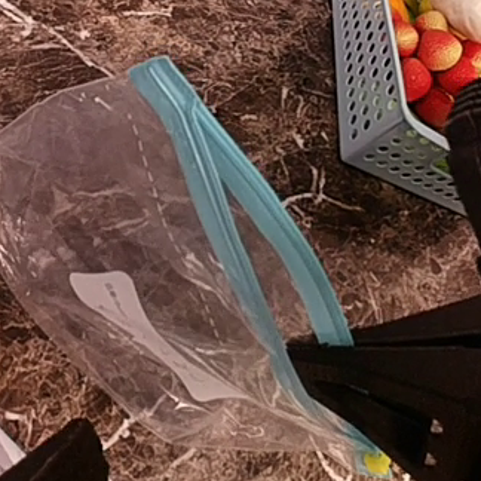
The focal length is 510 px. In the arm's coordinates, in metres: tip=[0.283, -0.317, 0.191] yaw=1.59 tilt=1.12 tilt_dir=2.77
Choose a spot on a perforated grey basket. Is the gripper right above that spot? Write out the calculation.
Perforated grey basket: pixel (385, 141)
Spot straight below the gripper: (90, 447)
Gap right in the image ≈ 0.175 m
Gap up in the image ≈ 0.231 m
Image right, in the arm's axes = (cos(yaw), sin(yaw)) = (cos(1.59), sin(1.59)) = (-0.019, 1.000)
Image up, in the arm's axes = (-sin(yaw), cos(yaw)) = (-1.000, -0.019)
Move = gap right × image right + gap up × image up = 0.175 × (-0.019, 1.000) + 0.231 × (-1.000, -0.019) = (-0.234, 0.171) m
Target = tip + move = (0.283, -0.317) + (-0.234, 0.171) = (0.049, -0.146) m
Length of the move = √((-0.234)² + 0.171²) = 0.290 m
Lined up (within 0.02 m)? 0.290 ≥ 0.02, so no
